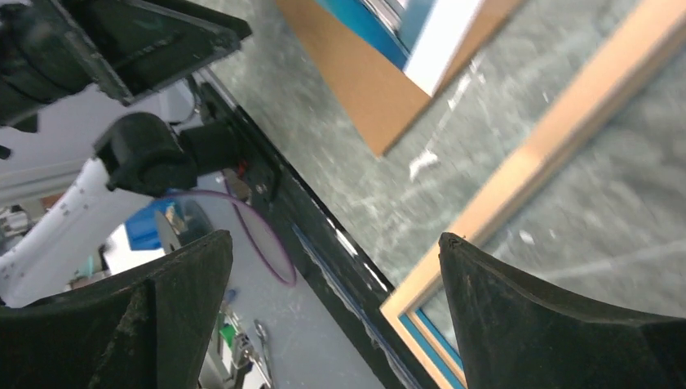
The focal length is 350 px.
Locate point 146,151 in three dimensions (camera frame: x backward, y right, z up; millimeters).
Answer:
(-363, -202, 44)

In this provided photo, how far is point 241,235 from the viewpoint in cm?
58.4

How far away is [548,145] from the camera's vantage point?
166 mm

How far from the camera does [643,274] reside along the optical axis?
169 mm

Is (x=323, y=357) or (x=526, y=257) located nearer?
(x=526, y=257)

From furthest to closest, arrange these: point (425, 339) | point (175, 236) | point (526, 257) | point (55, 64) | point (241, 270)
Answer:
point (175, 236), point (241, 270), point (425, 339), point (55, 64), point (526, 257)

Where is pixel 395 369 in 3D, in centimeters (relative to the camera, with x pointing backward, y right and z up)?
(-35.2, 5.2, -17.5)

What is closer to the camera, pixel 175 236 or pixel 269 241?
pixel 269 241

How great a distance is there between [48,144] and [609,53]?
796mm

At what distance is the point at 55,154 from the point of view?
2.123ft

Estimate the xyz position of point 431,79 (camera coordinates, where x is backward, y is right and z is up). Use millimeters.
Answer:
(-219, 55, 71)

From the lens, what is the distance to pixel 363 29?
0.249 meters

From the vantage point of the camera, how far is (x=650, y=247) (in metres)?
0.164

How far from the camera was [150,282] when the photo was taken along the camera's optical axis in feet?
0.294

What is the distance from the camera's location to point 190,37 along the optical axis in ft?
0.763

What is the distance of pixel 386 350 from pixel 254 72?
32.5 centimetres

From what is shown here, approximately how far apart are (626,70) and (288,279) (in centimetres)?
43.4

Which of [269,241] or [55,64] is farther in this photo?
[269,241]

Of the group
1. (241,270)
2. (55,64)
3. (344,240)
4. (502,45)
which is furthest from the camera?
(241,270)

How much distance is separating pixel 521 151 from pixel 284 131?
0.263 meters

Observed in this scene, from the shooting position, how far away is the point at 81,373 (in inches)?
2.62

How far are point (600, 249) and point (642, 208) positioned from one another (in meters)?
0.030

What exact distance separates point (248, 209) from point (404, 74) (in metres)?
0.348
